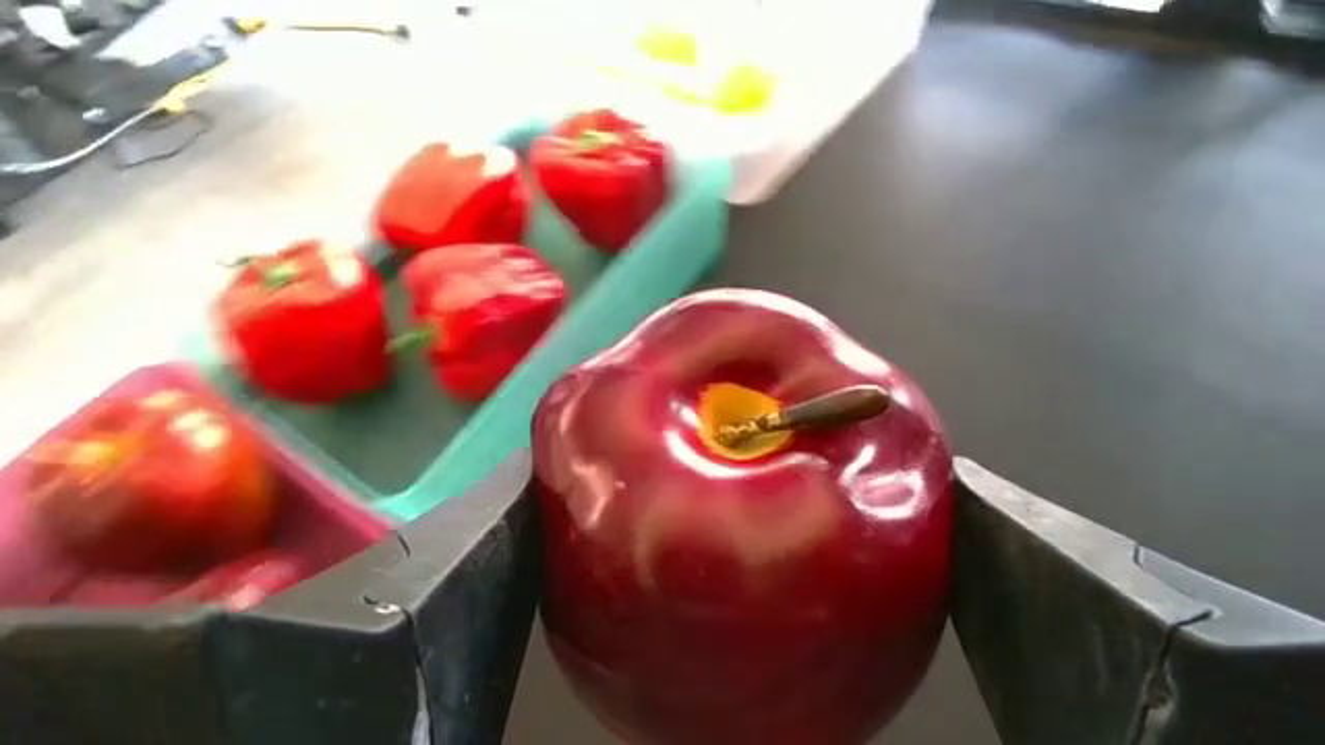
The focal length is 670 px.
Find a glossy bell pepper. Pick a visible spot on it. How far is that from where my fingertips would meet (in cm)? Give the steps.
Where the fingertips would meet: pixel (731, 498), depth ~ 11.0 cm
Glossy bell pepper: pixel (485, 288), depth ~ 32.0 cm
Forward = object depth - fingertip depth = 32.0 - 11.0 = 21.0 cm
Right of the fingertips ~ -9.8 cm
Down from the fingertips ~ -6.3 cm
Straight-line distance = sqrt(forward**2 + right**2 + down**2) = sqrt(21.0**2 + (-9.8)**2 + (-6.3)**2) = 24.0 cm
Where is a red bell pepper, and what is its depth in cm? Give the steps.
Pixel: (601, 164)
Edge pixels: (561, 212), (643, 130)
Span in the image = sqrt((643 - 561)**2 + (212 - 130)**2) = 116 px
Actual span ~ 6.2 cm
Distance from the camera = focal length * actual span / span in the image = 670 * 6.2 / 116 = 35.8 cm
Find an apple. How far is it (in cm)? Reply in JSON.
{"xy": [748, 549], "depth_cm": 7.9}
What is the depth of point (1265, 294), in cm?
32.8
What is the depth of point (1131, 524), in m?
0.269
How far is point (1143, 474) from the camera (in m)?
0.281
